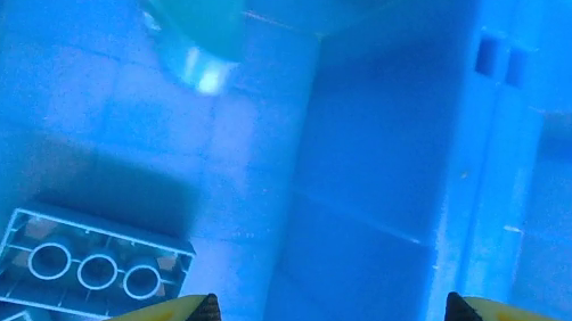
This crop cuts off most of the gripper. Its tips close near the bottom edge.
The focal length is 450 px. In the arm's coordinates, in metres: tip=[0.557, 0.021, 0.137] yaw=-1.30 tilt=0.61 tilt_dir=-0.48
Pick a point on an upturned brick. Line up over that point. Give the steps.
Upturned brick: at (88, 264)
Where the gripper would land: (223, 223)
Error right in the picture ≈ -0.053 m
Error up in the picture ≈ -0.008 m
Picture right, in the arm's axes = (cos(yaw), sin(yaw)) = (cos(-1.30), sin(-1.30)) = (0.267, -0.964)
Picture up, in the arm's axes = (-sin(yaw), cos(yaw)) = (0.964, 0.267)
Move = error right × picture right + error up × picture up = -0.053 × (0.267, -0.964) + (-0.008) × (0.964, 0.267) = (-0.022, 0.049) m
New position = tip + move = (0.557, 0.021) + (-0.022, 0.049) = (0.535, 0.070) m
Distance to move = √((-0.022)² + 0.049²) = 0.054 m
Lined up to begin with (within 0.02 m)? 0.054 ≥ 0.02, so no
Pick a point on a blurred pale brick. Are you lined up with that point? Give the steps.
Blurred pale brick: at (196, 31)
Where the gripper would land: (223, 223)
Error right in the picture ≈ -0.014 m
Error up in the picture ≈ 0.079 m
Picture right, in the arm's axes = (cos(yaw), sin(yaw)) = (cos(-1.30), sin(-1.30)) = (0.267, -0.964)
Picture up, in the arm's axes = (-sin(yaw), cos(yaw)) = (0.964, 0.267)
Move = error right × picture right + error up × picture up = -0.014 × (0.267, -0.964) + 0.079 × (0.964, 0.267) = (0.072, 0.035) m
New position = tip + move = (0.557, 0.021) + (0.072, 0.035) = (0.629, 0.056) m
Distance to move = √(0.072² + 0.035²) = 0.080 m
Lined up (within 0.02 m)? 0.080 ≥ 0.02, so no
